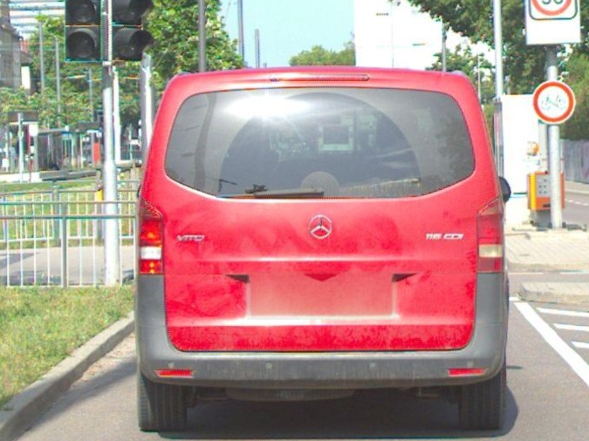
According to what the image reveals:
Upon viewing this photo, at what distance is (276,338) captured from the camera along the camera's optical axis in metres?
14.2

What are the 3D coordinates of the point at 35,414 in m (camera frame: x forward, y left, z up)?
(15.16, 1.31, -0.97)

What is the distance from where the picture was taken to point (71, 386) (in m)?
17.0

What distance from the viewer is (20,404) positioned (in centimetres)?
1562

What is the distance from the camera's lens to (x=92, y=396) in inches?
687

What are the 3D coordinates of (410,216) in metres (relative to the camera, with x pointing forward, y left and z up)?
(14.14, -0.55, 0.02)

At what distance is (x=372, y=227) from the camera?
14.1 m

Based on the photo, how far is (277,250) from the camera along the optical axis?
46.4ft

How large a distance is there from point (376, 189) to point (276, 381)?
102 centimetres

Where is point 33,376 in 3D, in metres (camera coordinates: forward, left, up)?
(17.44, 1.51, -0.90)

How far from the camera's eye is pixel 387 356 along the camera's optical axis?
14.2 m

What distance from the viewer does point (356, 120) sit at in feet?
46.8

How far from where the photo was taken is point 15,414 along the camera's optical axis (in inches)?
597

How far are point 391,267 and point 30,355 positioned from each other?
5334mm
